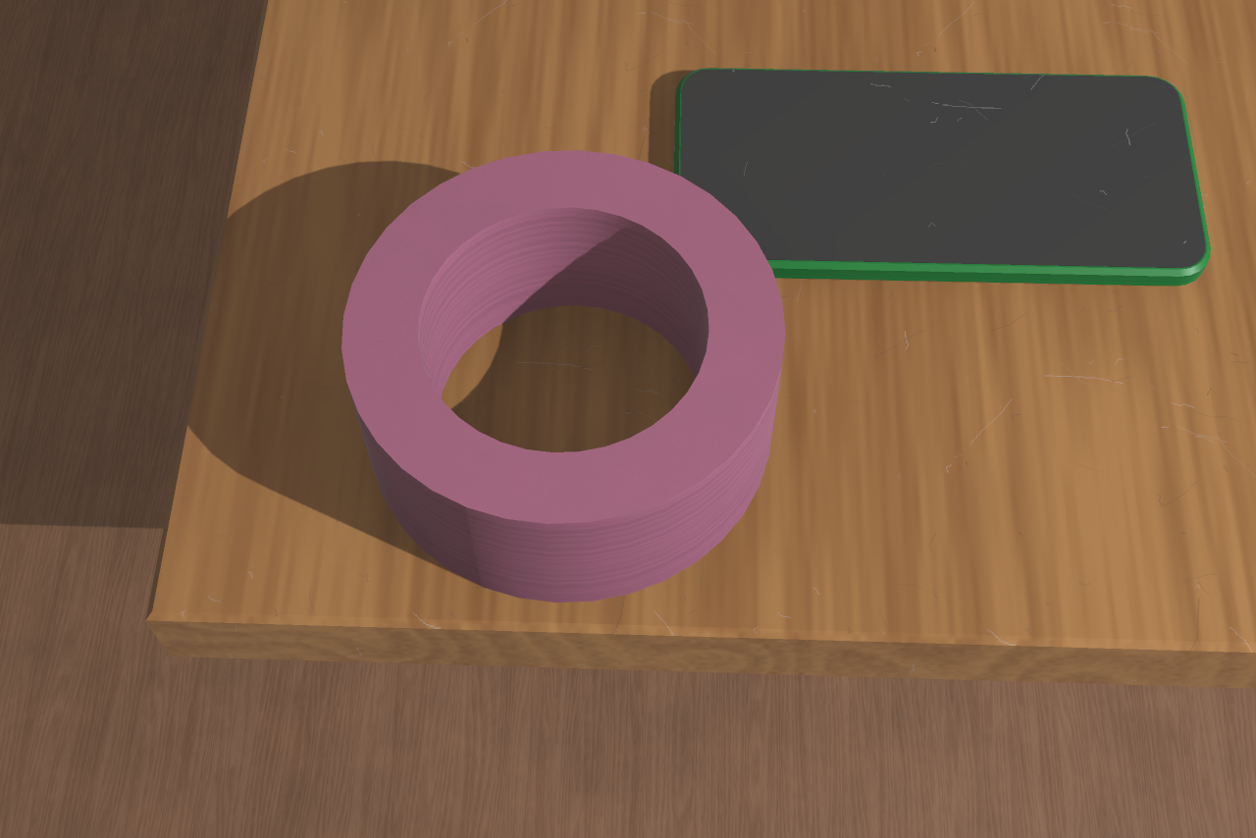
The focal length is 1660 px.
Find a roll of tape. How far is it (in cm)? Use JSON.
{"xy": [548, 259], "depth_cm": 47.2}
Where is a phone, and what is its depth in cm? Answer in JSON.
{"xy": [950, 174], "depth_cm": 50.6}
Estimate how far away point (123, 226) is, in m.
1.385
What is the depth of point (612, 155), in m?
0.460
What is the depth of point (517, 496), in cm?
40.8
